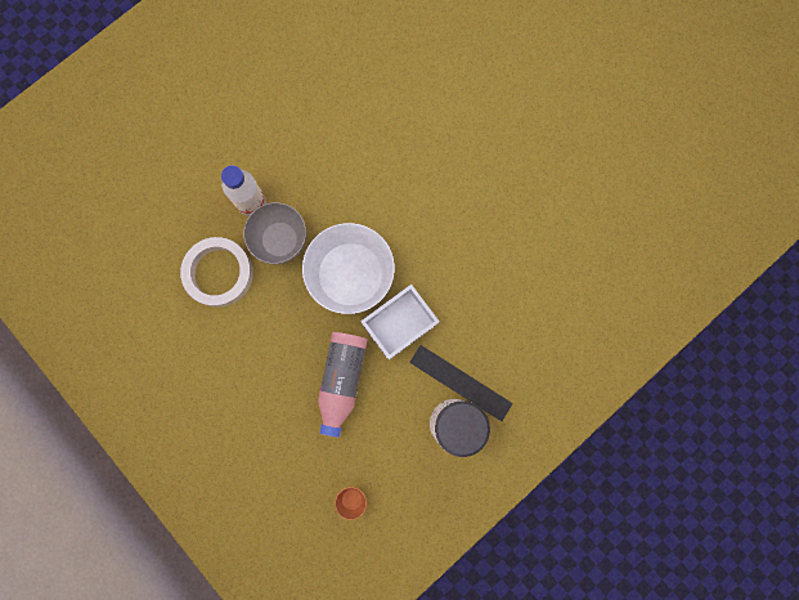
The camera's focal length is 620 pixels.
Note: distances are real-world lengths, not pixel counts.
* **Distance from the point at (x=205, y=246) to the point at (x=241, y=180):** 14.5 cm
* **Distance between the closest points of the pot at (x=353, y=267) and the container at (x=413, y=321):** 1.0 cm
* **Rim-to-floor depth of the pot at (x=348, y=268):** 5.2 cm
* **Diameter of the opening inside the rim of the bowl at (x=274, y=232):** 9.1 cm
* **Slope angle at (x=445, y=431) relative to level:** 1°
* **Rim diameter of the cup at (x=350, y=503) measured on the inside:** 4.3 cm
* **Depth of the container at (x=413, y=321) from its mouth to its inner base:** 3.4 cm
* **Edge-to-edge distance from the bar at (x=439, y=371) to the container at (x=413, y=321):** 1.0 cm
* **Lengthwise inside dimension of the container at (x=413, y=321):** 8.4 cm
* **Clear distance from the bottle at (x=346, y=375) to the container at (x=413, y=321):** 0.7 cm
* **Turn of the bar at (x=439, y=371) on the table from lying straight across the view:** 32°
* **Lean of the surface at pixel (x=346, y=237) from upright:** 20°
